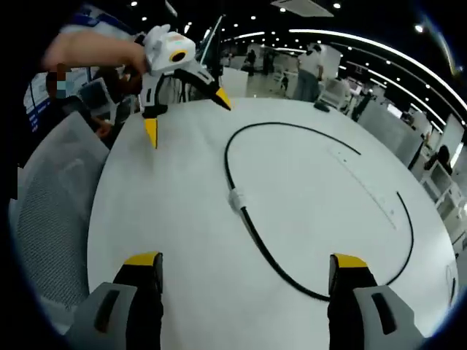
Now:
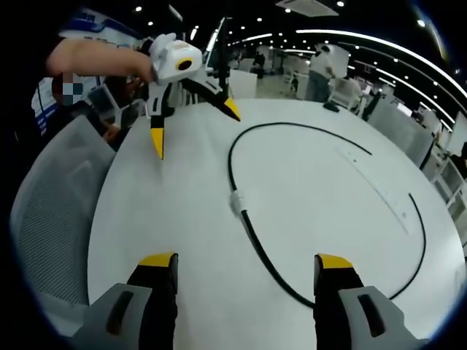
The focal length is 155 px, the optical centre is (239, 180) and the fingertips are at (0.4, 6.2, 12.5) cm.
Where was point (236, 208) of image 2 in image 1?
[236, 205]
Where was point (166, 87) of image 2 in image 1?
[159, 78]
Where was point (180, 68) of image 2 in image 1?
[174, 60]
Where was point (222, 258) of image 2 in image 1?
[225, 255]
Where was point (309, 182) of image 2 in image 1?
[303, 181]
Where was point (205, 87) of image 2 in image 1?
[197, 77]
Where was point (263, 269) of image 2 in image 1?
[265, 265]
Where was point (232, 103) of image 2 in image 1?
[223, 93]
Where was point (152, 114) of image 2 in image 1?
[146, 105]
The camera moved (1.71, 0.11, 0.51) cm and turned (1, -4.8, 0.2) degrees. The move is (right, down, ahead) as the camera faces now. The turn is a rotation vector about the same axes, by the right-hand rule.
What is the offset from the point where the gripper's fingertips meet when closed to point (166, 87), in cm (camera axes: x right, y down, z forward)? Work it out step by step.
Match in image 1: (159, 78)
Lens distortion: too large to triangulate
Depth ≈ 20.2 cm
Right of the camera ≈ -12.1 cm
Down from the camera ≈ -15.6 cm
From the fingertips = (right, down, depth) - fingertips = (-12.1, -15.6, 20.2) - (0.4, 6.2, 12.5) = (-12.5, -21.8, 7.7) cm
Is that point where the fingertips would close? no
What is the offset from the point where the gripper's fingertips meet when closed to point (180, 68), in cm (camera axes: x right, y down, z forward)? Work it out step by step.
Match in image 1: (174, 60)
Lens distortion: too large to triangulate
Depth ≈ 17.9 cm
Right of the camera ≈ -9.0 cm
Down from the camera ≈ -17.2 cm
From the fingertips = (right, down, depth) - fingertips = (-9.0, -17.2, 17.9) - (0.4, 6.2, 12.5) = (-9.4, -23.4, 5.4) cm
Is that point where the fingertips would close? no
